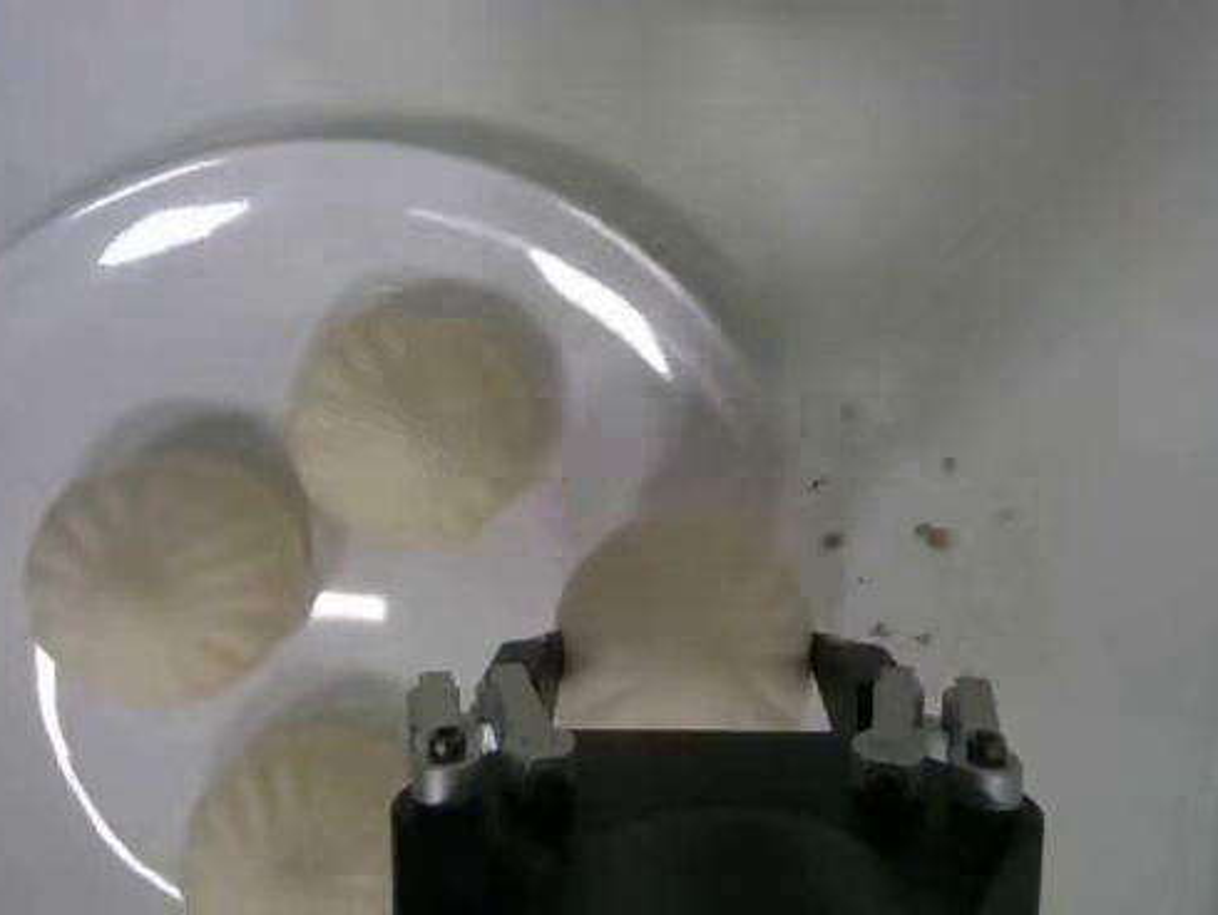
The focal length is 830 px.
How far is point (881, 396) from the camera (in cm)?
31.0
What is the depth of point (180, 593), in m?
0.234
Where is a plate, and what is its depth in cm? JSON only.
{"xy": [120, 341], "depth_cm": 26.6}
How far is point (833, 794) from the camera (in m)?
0.148
